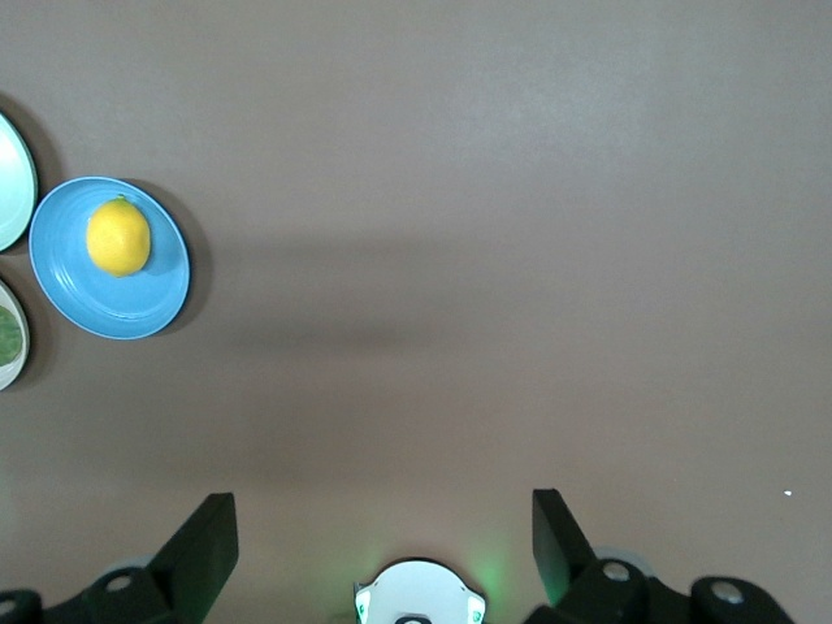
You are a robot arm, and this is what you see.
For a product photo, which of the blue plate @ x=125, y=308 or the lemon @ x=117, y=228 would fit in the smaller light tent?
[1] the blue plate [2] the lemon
[2]
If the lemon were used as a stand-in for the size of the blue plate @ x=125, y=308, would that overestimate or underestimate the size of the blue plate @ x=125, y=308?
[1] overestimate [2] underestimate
[2]
